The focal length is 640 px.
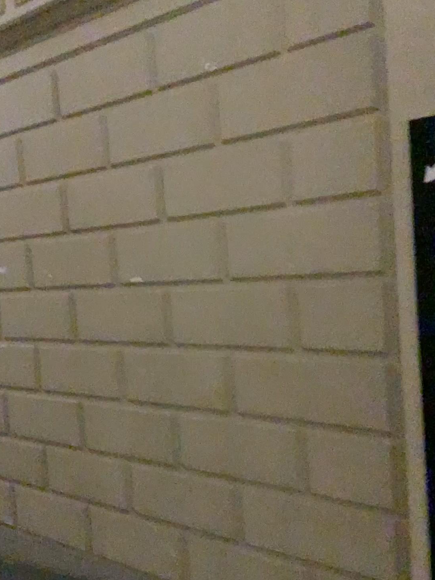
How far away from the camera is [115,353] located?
10.1 feet

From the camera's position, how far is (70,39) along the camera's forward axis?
3.12 m

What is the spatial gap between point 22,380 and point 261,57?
2.19 m

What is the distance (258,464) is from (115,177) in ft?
4.79

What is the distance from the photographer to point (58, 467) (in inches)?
134

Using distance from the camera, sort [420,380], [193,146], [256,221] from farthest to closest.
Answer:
[193,146] → [256,221] → [420,380]

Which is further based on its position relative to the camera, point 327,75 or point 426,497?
point 327,75

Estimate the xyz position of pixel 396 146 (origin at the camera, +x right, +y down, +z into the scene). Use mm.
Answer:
(599, -478, 2162)

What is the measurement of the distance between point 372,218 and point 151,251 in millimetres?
1055

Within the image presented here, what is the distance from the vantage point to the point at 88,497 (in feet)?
10.8

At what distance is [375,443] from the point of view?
229 centimetres

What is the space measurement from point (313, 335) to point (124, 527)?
58.2 inches

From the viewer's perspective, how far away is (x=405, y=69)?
6.48 feet

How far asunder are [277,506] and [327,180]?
1303 millimetres

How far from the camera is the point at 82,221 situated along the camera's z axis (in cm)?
315

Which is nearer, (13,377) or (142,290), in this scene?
(142,290)

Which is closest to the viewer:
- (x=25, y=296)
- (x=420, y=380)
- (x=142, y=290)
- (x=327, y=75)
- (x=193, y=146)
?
(x=420, y=380)

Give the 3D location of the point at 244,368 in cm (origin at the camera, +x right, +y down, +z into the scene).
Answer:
(11, 32, 262)

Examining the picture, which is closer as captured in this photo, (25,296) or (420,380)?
(420,380)

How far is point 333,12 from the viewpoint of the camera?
2.28 metres

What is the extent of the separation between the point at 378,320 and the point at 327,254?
30cm

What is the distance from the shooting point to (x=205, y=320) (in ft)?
8.94

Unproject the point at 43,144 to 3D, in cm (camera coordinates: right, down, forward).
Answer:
(-91, -76, 329)
